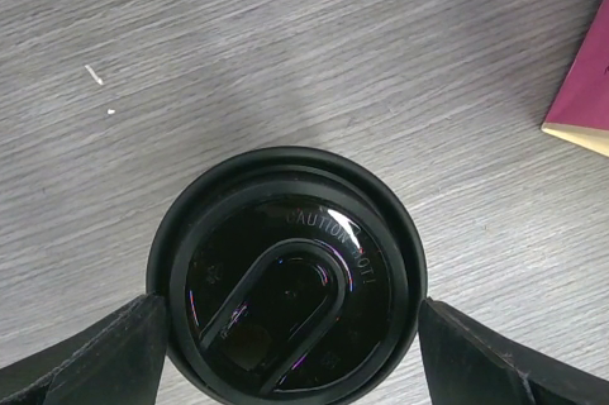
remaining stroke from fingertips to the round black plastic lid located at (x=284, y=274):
6 mm
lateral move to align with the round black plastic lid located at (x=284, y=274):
2 mm to the left
